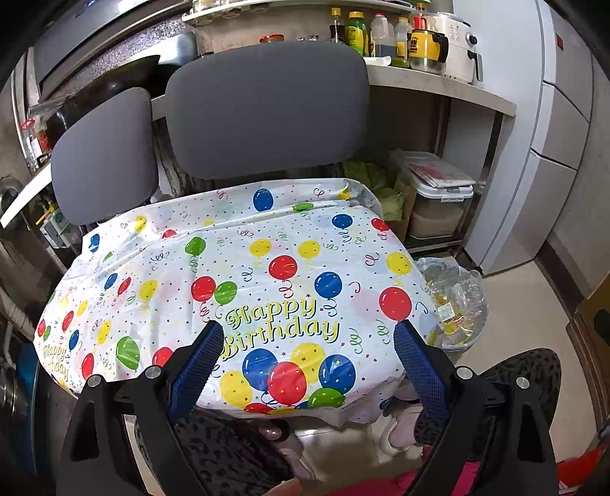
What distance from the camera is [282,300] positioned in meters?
0.304

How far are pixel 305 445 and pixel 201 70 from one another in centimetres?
90.4

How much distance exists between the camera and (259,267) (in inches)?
13.79

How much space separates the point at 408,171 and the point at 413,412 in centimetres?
77.7

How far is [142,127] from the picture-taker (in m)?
0.316

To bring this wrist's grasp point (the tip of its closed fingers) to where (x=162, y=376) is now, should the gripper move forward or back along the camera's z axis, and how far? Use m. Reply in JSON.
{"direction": "back", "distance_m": 0.065}

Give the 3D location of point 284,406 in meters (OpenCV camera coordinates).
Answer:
(-0.025, 0.163, 0.225)

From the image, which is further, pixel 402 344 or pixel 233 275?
pixel 233 275

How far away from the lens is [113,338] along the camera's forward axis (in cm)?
24.9

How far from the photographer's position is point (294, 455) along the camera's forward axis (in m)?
0.440

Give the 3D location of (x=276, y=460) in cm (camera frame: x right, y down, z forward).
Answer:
(-6.2, 40.6, 34.5)

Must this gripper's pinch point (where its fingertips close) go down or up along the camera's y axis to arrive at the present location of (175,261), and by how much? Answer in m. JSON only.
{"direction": "up", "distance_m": 0.033}

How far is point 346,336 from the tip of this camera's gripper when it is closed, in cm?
14.5

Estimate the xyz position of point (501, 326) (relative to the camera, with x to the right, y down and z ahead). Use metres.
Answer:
(0.759, 0.259, 0.659)

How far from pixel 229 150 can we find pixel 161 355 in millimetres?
364

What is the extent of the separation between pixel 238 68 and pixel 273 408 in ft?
1.726

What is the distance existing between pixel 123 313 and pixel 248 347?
0.729ft

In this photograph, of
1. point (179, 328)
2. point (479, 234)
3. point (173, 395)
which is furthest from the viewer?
point (479, 234)

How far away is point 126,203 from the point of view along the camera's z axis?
39.4cm

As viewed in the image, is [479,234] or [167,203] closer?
[167,203]

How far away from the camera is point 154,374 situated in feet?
0.217

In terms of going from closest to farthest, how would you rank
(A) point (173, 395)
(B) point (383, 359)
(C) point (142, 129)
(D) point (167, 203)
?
(A) point (173, 395)
(B) point (383, 359)
(C) point (142, 129)
(D) point (167, 203)

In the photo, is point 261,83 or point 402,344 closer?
point 402,344

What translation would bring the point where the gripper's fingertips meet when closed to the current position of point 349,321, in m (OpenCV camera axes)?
(0.051, 0.038, 0.140)

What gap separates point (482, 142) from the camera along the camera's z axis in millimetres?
626

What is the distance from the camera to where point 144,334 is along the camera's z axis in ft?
0.843

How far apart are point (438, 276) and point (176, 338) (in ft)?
2.061
